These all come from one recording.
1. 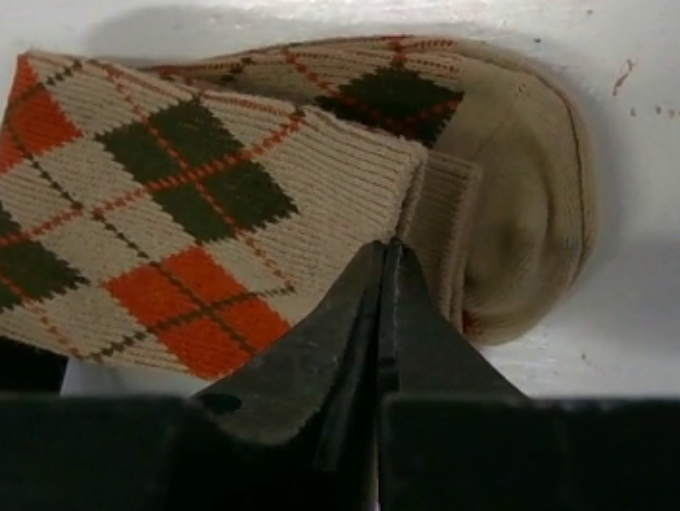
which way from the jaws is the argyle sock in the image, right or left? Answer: left
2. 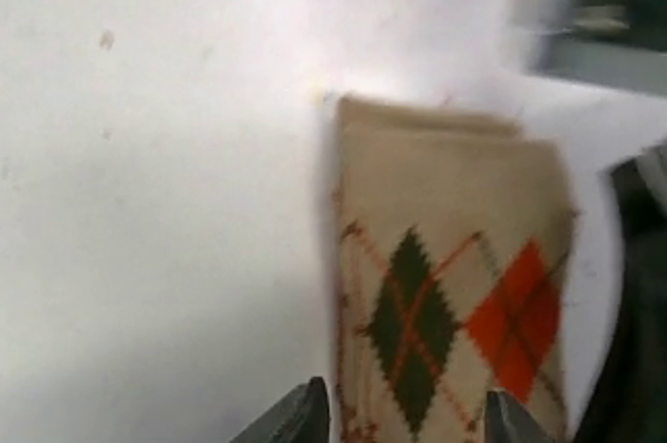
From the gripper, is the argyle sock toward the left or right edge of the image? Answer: right
